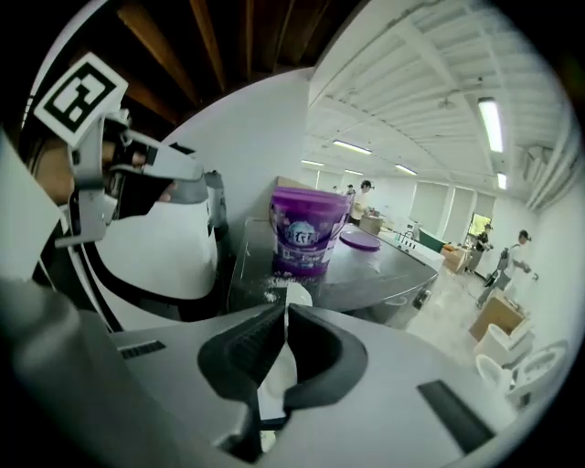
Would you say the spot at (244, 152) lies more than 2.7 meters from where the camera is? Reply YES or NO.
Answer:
NO
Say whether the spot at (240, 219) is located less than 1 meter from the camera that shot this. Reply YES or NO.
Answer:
NO
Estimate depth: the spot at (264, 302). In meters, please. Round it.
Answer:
approx. 0.20 meters
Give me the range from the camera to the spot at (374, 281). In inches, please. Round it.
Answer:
approx. 10 inches
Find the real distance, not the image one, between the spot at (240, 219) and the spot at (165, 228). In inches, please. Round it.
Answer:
approx. 51 inches
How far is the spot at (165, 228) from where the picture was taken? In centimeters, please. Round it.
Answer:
approx. 26 centimeters
